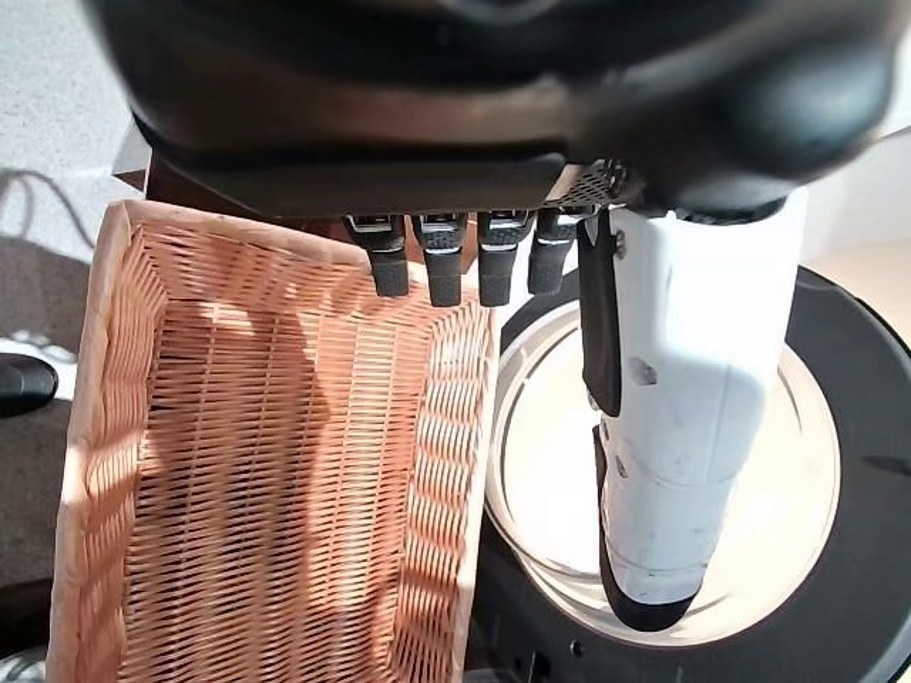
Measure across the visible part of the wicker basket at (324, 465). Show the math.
Physical span ≈ 22.1 cm
Edges: (68, 438), (481, 483)
Apparent span = √((481 - 68)² + (483 - 438)²) = 415 px
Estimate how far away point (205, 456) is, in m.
0.253
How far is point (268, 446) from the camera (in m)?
0.273
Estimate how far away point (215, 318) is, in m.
0.251
